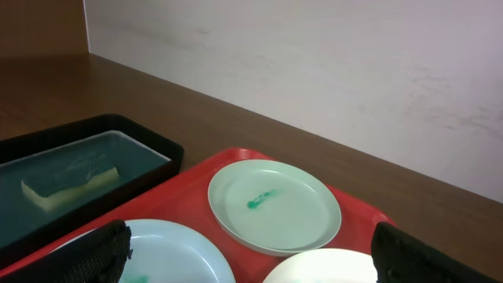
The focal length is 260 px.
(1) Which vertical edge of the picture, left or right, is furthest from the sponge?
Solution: Right
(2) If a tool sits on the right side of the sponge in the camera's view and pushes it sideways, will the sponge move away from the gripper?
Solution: Yes
